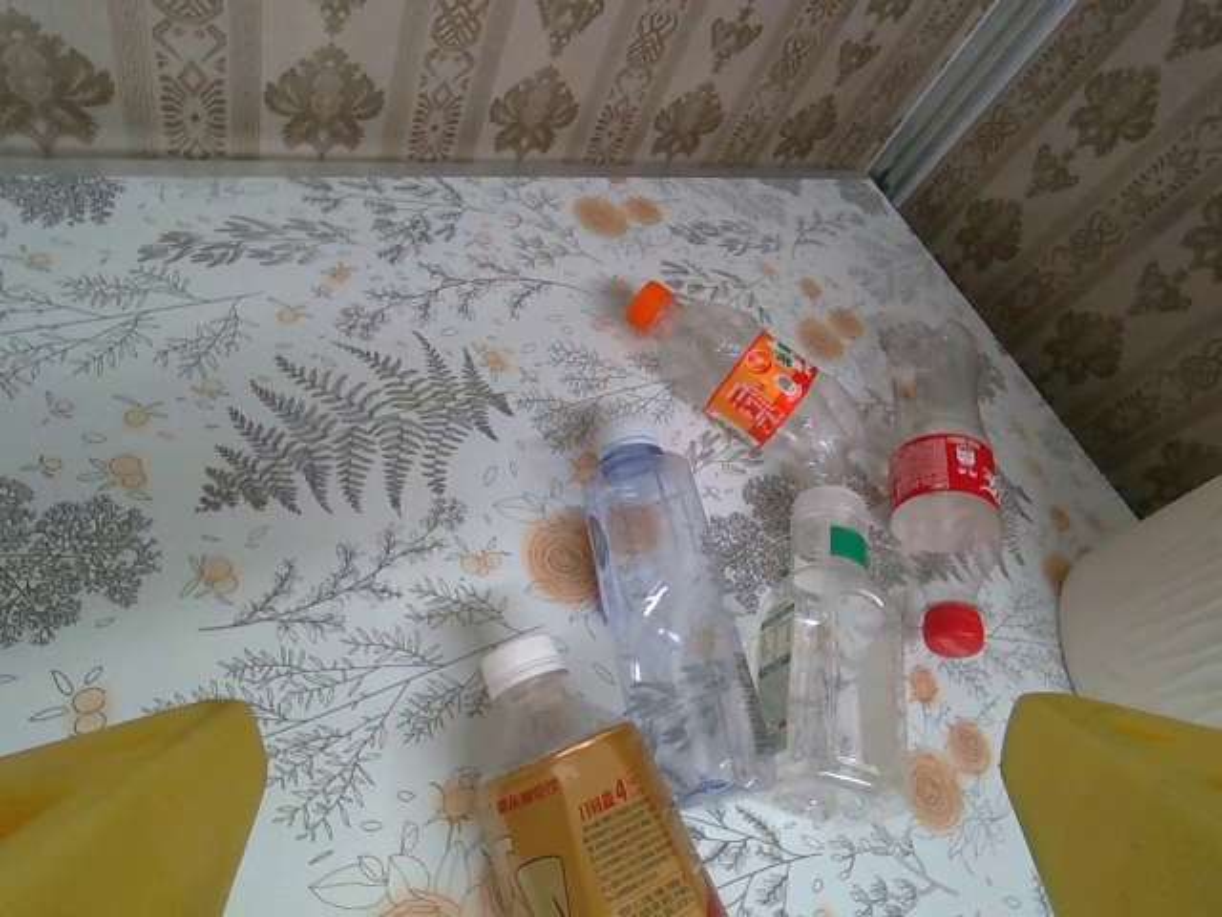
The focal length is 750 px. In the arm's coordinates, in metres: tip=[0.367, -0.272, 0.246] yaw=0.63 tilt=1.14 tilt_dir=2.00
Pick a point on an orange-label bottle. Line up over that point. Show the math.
Orange-label bottle: at (583, 812)
Spot straight below the gripper: (379, 914)
Error right in the image ≈ 0.053 m
Error up in the image ≈ 0.025 m
Image right, in the arm's axes = (cos(yaw), sin(yaw)) = (cos(0.63), sin(0.63)) = (0.808, 0.589)
Image up, in the arm's axes = (-sin(yaw), cos(yaw)) = (-0.589, 0.808)
Move = error right × image right + error up × image up = 0.053 × (0.808, 0.589) + 0.025 × (-0.589, 0.808) = (0.028, 0.051) m
New position = tip + move = (0.367, -0.272) + (0.028, 0.051) = (0.395, -0.221) m
Length of the move = √(0.028² + 0.051²) = 0.058 m
Already lined up (within 0.02 m)? 0.058 ≥ 0.02, so no
